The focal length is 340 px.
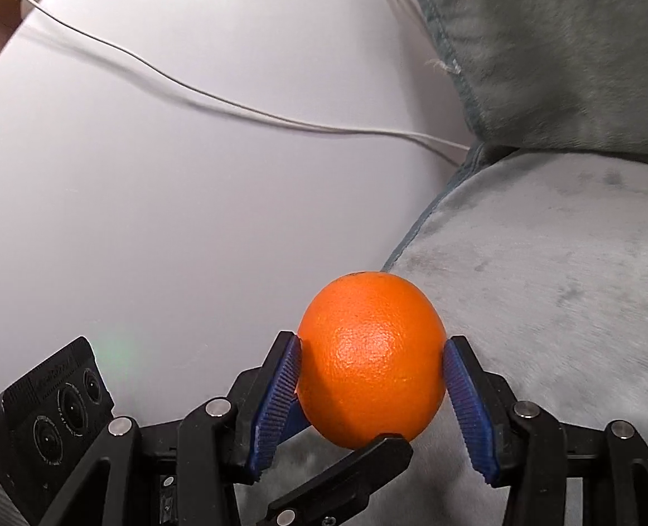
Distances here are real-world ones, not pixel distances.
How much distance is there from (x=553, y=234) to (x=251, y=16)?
0.260 m

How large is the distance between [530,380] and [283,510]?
0.133 meters

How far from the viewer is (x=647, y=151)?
133 millimetres

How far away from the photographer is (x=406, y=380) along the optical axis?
0.361 ft

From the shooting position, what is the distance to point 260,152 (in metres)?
0.240

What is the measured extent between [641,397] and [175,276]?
0.965 feet

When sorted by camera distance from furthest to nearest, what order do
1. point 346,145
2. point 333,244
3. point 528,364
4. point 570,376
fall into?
point 333,244
point 346,145
point 528,364
point 570,376

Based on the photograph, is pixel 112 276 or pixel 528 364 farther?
pixel 112 276

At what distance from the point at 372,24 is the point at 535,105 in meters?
0.146

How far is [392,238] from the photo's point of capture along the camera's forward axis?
0.299m

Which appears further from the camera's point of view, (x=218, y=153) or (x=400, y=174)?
(x=400, y=174)

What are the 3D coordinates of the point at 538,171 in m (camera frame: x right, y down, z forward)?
(0.160, -0.070, 0.215)

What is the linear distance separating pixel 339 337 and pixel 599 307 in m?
0.137

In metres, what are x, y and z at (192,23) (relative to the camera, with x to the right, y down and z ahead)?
(-0.101, -0.168, 0.189)

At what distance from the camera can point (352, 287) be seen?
0.431ft

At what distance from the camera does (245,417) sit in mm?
76

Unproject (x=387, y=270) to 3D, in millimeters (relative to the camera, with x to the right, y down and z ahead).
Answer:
(54, 6, 288)

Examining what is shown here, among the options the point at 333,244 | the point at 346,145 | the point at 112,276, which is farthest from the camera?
the point at 333,244

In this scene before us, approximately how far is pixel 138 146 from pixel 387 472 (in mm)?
240

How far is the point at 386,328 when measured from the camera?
4.55 inches

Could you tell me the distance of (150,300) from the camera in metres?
0.239

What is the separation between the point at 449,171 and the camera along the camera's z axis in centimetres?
29.7

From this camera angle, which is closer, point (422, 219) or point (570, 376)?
point (570, 376)
